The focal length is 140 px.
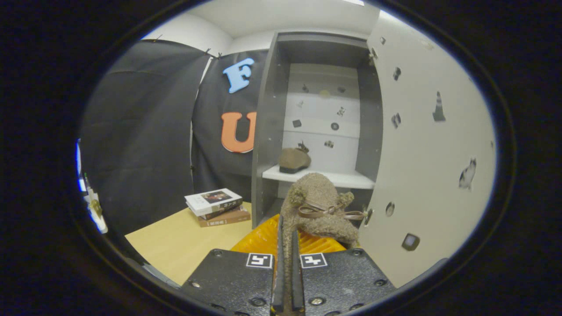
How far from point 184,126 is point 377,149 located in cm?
113.9

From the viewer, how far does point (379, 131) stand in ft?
1.204

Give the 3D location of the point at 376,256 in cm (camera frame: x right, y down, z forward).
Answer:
(21.4, 24.7, 21.0)

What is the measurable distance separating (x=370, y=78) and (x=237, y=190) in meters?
1.028

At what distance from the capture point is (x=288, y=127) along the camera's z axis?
631 millimetres

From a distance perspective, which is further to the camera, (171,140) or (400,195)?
(171,140)

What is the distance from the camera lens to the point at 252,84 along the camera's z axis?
2.748 feet

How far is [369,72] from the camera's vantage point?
368 millimetres

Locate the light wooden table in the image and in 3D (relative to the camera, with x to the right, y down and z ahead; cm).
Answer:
[184, 245], at (-39.6, 37.3, 36.9)

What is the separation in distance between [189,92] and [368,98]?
115.0 cm

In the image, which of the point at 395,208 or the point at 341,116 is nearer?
the point at 395,208

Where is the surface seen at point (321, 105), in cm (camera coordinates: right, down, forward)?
(16.6, -29.9, 58.8)

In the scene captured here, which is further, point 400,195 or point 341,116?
point 341,116

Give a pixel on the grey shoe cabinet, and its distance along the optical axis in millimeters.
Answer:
(268, 131), 450 millimeters

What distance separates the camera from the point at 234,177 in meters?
0.923

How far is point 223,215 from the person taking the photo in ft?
2.026

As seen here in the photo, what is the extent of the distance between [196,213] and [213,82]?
3.529ft

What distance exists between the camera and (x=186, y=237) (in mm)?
428

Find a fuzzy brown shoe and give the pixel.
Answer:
(318, 206)

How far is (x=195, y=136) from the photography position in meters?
0.925
